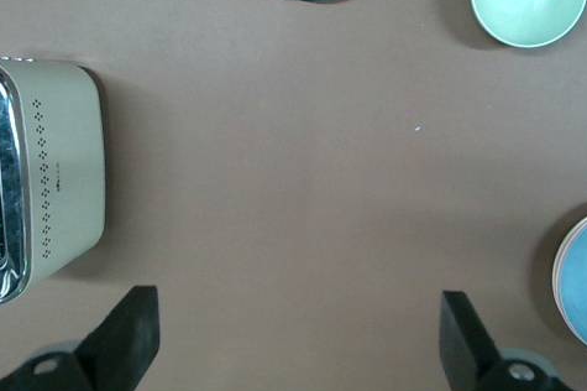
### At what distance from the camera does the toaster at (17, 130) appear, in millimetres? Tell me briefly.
460 mm from the camera.

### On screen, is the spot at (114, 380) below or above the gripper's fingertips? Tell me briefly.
The spot at (114, 380) appears below the gripper's fingertips in the photo.

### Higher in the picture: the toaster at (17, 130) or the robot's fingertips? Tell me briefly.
In the picture, the toaster at (17, 130) appears higher than the robot's fingertips.

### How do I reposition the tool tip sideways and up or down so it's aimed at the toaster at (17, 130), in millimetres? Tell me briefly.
Shift 292 mm to the left and 41 mm up.

